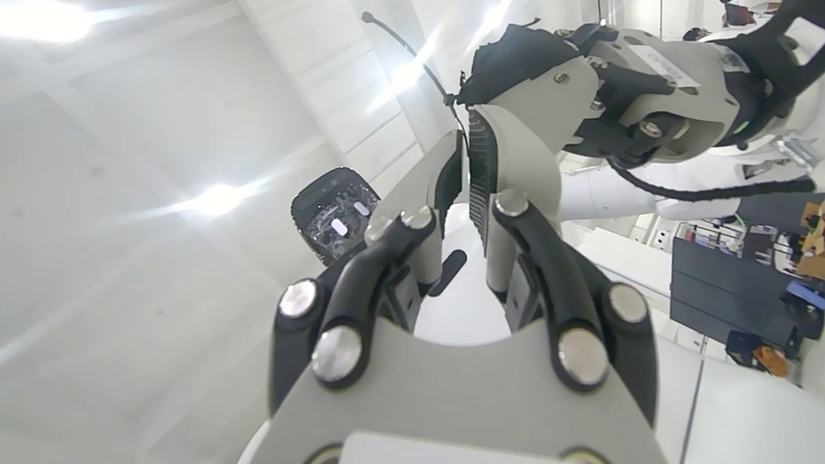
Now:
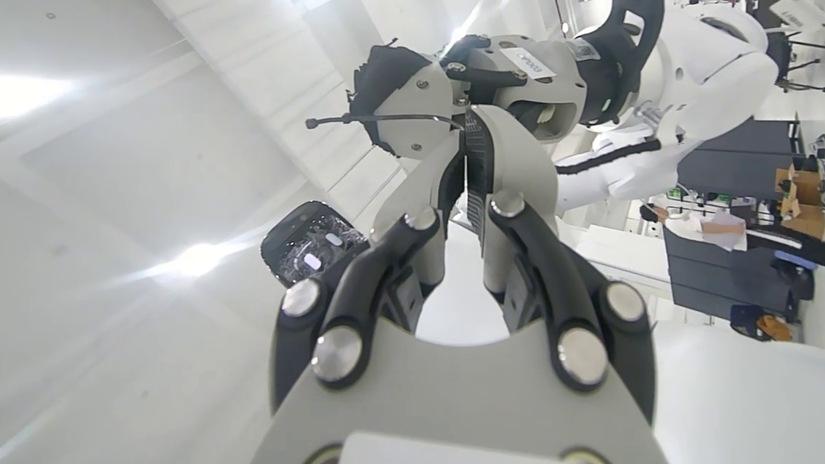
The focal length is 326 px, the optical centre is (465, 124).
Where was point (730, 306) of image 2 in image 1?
[729, 331]
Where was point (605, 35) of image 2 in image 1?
[755, 44]
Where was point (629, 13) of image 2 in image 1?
[802, 21]
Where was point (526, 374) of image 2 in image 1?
on the gripper
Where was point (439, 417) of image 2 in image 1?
on the gripper
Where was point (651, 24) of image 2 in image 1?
out of view
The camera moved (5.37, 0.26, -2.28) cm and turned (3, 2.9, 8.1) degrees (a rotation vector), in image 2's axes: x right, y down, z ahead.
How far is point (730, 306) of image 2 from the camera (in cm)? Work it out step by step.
Same point in image 1: (729, 331)
Lens distortion: small
With the camera's turn undone = (729, 331) rotated by (-3, -2.9, -8.1) degrees = (737, 308)
Shift in x = 737 - 730 = 7 px, too small to triangulate
Depth ~ 312.0 cm
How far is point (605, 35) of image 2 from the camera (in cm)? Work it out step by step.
Same point in image 1: (755, 44)
Lens distortion: small
With the camera's turn undone = (755, 44) rotated by (-3, -2.9, -8.1) degrees = (711, 28)
Shift in x = 711 - 605 = 106 px
Pixels from centre = 711 - 465 = 246 px
Depth = (focal length * move right - pixels from centre * move ahead) / shift = (326 * 5.37 - 246 * (-2.28)) / 106 = (1750.62 - (-560.88)) / 106 = 2311.5 / 106 = 21.8 cm
